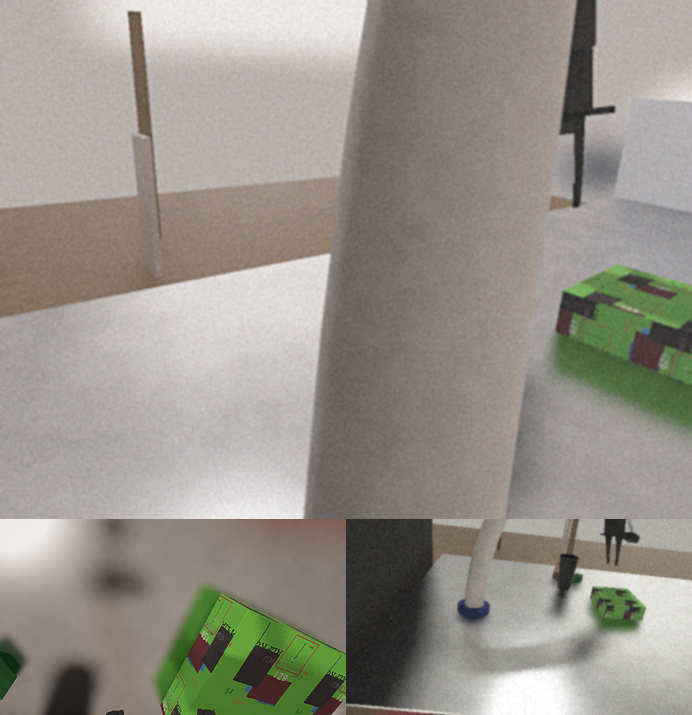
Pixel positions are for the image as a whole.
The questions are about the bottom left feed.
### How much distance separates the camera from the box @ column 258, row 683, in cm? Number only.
18.0

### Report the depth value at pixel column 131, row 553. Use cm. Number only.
16.9

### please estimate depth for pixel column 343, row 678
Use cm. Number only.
20.0

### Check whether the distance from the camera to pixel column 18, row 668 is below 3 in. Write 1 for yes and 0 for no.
0

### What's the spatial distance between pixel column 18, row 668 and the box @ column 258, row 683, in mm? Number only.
192

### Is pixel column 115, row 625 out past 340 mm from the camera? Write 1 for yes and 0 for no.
0

